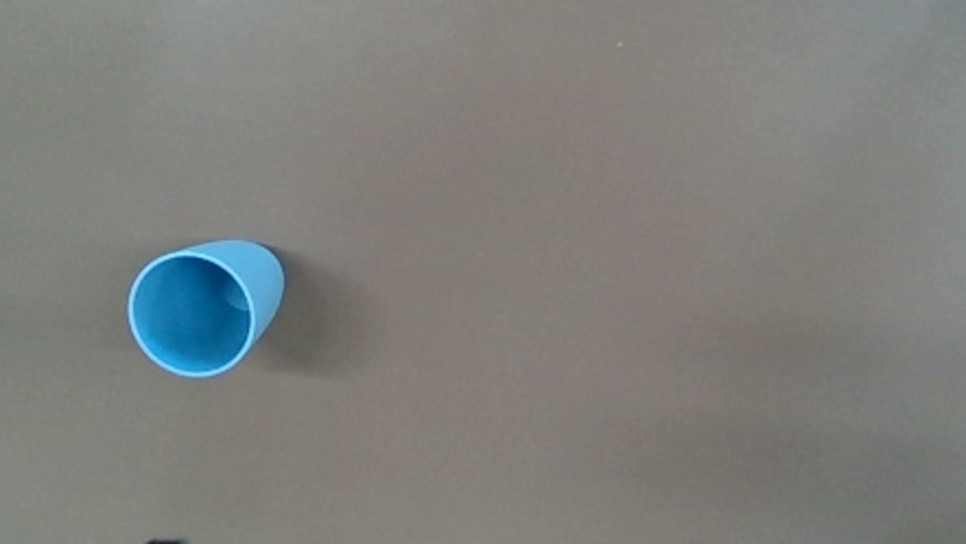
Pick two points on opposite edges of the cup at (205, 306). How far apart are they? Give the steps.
True span ≈ 8.2 cm
Endpoints: (205, 243), (205, 376)
Span in the image = 376 - 243 = 133 px
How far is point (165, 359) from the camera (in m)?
0.523
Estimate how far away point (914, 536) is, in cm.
63.8
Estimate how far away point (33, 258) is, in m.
0.619
